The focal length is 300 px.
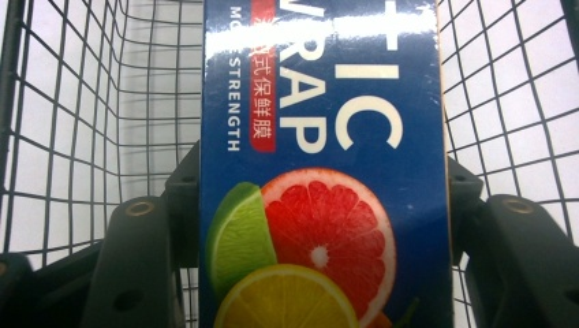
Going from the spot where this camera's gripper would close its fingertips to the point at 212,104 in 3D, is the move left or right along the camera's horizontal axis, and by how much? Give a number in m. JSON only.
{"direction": "left", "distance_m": 0.020}

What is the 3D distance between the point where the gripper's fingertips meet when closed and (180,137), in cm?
6.7

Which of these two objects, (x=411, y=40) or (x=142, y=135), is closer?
(x=411, y=40)

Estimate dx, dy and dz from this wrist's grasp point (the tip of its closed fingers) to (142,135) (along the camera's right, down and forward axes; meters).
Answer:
(-0.075, -0.009, 0.033)

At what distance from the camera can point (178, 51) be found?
0.491ft

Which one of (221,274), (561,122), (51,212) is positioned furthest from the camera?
(561,122)

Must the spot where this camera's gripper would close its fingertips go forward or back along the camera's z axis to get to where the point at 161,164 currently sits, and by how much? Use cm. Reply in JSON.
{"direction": "forward", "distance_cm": 3.1}

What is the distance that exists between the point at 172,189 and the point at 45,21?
0.450ft

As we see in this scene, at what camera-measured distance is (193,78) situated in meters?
0.148

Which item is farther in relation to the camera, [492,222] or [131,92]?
[131,92]

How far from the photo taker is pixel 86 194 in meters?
0.134

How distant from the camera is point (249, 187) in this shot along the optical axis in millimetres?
56

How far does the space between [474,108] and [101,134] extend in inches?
7.60

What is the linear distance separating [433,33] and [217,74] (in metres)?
0.045

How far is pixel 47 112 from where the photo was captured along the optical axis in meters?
0.138

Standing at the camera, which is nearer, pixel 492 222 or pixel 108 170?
pixel 492 222

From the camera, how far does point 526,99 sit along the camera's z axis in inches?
6.78

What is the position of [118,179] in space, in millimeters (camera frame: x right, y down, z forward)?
(-79, 7, 136)

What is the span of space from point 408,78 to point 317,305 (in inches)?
1.87

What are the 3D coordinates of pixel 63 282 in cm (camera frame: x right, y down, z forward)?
(-4.6, 2.4, 5.9)

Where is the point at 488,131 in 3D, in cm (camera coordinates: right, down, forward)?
(11.1, -1.8, 16.4)

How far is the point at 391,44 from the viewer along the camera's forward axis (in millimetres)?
60

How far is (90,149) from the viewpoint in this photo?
5.42 inches

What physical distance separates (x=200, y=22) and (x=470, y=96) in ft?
0.506

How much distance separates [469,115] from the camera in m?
0.164

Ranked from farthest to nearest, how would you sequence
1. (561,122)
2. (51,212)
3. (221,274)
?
1. (561,122)
2. (51,212)
3. (221,274)
